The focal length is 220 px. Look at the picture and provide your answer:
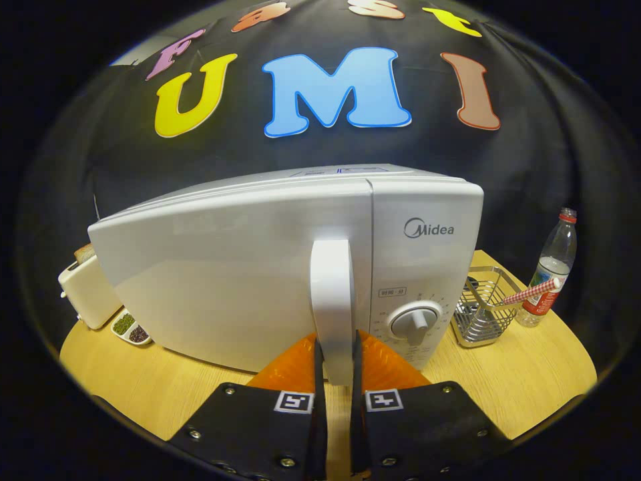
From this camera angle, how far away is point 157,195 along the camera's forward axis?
1.721 ft

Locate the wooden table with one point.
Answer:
[527, 380]

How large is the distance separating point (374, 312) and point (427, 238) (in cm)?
6.4

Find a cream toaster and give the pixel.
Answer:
(85, 290)

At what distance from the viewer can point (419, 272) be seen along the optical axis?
0.381 feet

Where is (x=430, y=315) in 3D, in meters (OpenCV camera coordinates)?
(0.074, 0.059, 0.127)

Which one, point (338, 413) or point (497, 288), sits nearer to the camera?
point (338, 413)

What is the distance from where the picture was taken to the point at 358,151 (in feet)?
1.461

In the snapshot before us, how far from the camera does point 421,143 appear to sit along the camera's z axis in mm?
407

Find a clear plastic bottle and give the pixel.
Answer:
(552, 266)

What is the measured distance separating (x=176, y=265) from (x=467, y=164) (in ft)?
1.854

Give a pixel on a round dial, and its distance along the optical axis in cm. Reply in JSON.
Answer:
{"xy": [414, 322], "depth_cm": 12.5}

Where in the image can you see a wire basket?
(481, 307)

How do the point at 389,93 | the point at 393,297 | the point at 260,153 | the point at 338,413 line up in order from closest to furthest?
the point at 393,297
the point at 338,413
the point at 389,93
the point at 260,153

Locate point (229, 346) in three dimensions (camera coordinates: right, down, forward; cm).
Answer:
(-8.7, 11.0, 16.7)

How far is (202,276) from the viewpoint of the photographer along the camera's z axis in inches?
5.17

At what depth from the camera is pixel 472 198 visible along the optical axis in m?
0.094

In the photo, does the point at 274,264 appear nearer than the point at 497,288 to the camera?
Yes

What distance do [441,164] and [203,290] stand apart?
51.2 centimetres

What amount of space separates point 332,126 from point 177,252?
447 mm

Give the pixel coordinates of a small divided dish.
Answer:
(129, 329)

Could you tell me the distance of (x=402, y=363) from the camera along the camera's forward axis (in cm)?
8.9

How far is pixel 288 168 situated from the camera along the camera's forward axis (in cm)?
48.6
